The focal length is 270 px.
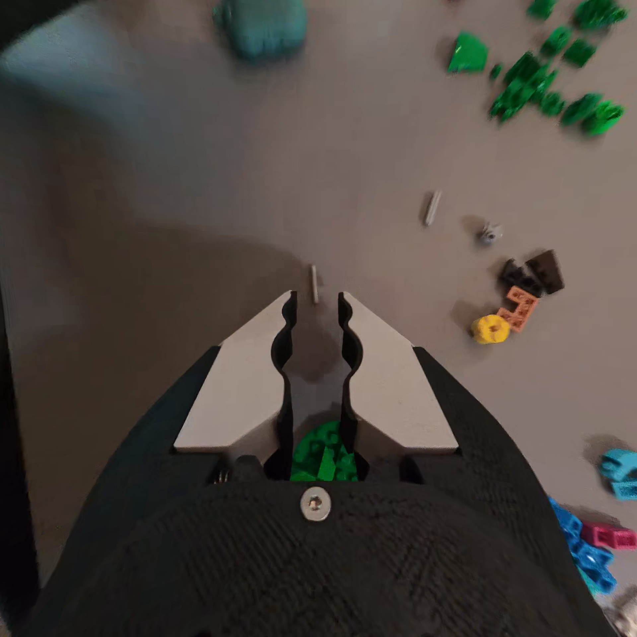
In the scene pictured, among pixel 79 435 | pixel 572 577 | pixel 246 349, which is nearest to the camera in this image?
pixel 572 577

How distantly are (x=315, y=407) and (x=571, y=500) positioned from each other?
14.5cm

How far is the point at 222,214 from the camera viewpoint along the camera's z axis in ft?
0.591

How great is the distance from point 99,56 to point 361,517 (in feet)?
1.108

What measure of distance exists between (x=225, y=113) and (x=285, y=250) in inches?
4.56

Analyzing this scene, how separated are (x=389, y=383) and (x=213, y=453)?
0.051 m

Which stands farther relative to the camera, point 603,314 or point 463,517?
point 603,314

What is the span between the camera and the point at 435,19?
203mm

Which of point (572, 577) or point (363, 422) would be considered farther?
point (363, 422)

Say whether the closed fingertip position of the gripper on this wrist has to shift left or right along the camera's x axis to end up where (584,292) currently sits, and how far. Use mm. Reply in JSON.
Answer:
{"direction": "right", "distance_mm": 162}

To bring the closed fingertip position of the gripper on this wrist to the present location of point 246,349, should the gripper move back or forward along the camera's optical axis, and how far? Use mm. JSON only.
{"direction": "back", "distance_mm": 59}

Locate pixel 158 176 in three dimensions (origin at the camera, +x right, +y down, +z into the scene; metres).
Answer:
(-0.112, -0.099, 0.187)

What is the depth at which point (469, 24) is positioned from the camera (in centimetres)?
20.1

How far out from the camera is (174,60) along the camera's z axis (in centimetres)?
20.4

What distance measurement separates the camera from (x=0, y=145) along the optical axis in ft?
0.641

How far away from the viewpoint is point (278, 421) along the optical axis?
0.071 meters

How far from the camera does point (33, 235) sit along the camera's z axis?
0.595 feet

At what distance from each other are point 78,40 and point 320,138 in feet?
0.700

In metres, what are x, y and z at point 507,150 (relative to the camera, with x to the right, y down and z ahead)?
(0.128, -0.114, 0.182)

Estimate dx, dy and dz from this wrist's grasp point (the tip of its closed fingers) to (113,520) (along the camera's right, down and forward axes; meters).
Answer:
(-0.039, 0.052, -0.102)

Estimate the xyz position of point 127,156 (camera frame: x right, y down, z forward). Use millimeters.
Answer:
(-136, -115, 191)

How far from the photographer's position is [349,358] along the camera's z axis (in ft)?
0.354

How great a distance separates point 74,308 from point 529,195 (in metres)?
0.304

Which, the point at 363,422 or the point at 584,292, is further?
the point at 584,292

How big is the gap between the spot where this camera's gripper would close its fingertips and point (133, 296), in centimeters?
12.0

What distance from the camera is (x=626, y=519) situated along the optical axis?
0.140 metres

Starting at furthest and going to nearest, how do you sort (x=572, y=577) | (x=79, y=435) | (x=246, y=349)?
(x=79, y=435), (x=246, y=349), (x=572, y=577)
